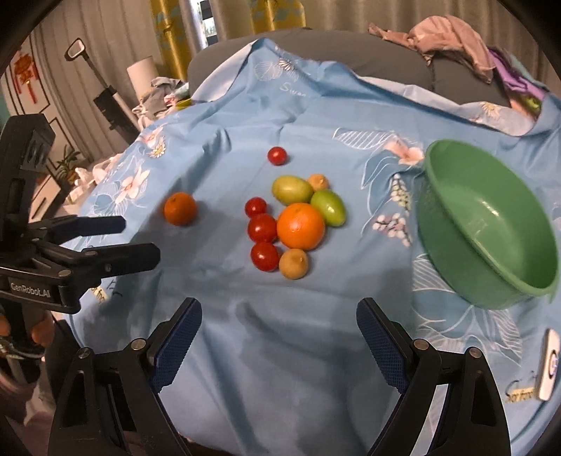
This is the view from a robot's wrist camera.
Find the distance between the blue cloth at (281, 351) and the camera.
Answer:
5.9 inches
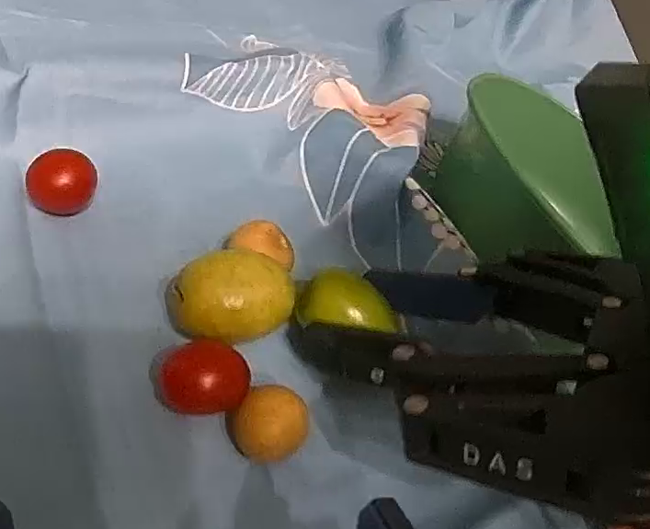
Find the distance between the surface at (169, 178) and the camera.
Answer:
9.9 inches
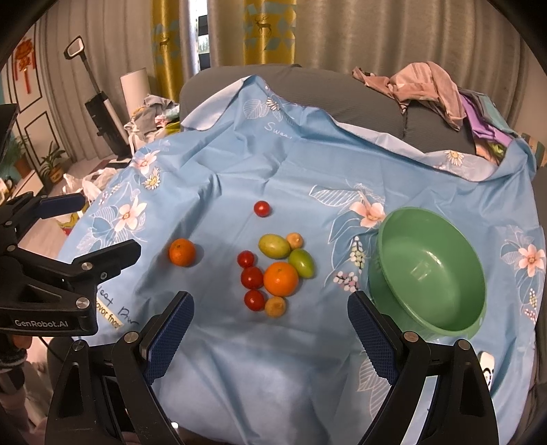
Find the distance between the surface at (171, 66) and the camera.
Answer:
32.6 inches
